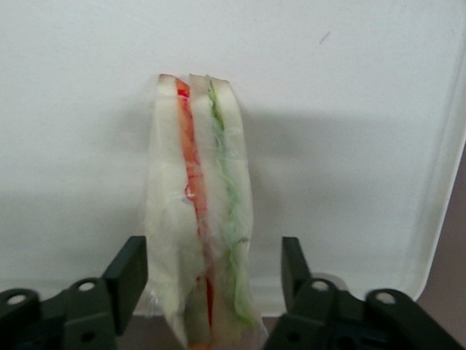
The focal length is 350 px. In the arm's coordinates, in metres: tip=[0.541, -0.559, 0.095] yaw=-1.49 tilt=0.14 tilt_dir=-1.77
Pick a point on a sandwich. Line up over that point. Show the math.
Sandwich: pixel (201, 196)
Spot straight below the gripper: (214, 242)
Gap right in the picture ≈ -0.005 m
Gap up in the picture ≈ 0.020 m
Picture right, in the arm's axes = (cos(yaw), sin(yaw)) = (cos(-1.49), sin(-1.49)) = (0.081, -0.997)
Picture up, in the arm's axes = (-sin(yaw), cos(yaw)) = (0.997, 0.081)
Move = gap right · picture right + gap up · picture up = -0.005 · (0.081, -0.997) + 0.020 · (0.997, 0.081) = (0.020, 0.007) m
New position = tip + move = (0.541, -0.559) + (0.020, 0.007) = (0.561, -0.552) m
Distance to move = √(0.020² + 0.007²) = 0.021 m
Already lined up (within 0.02 m)? 0.021 ≥ 0.02, so no
